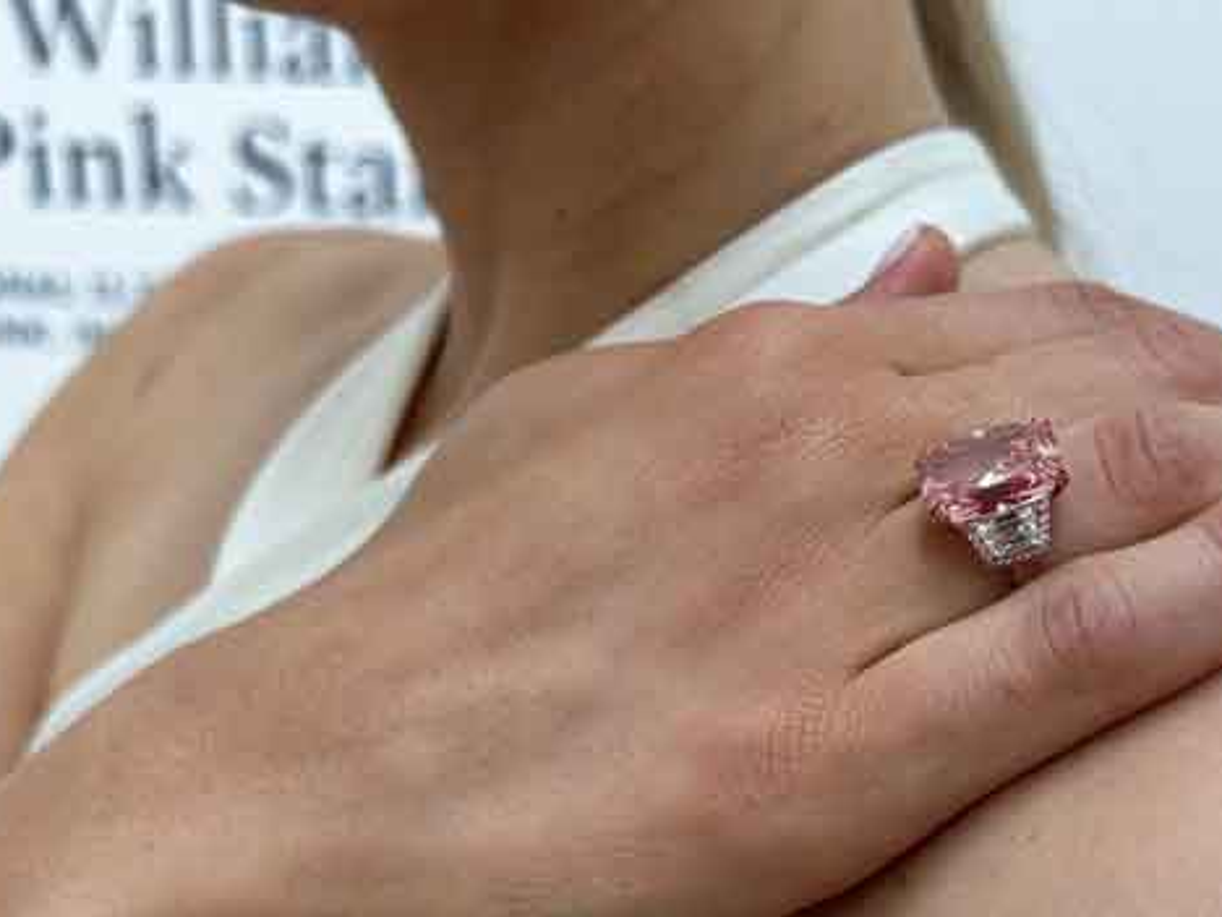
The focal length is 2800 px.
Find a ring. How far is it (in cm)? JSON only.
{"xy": [996, 487], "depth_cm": 31.6}
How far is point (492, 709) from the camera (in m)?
0.336
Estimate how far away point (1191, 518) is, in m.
0.322
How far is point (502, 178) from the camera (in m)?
0.435
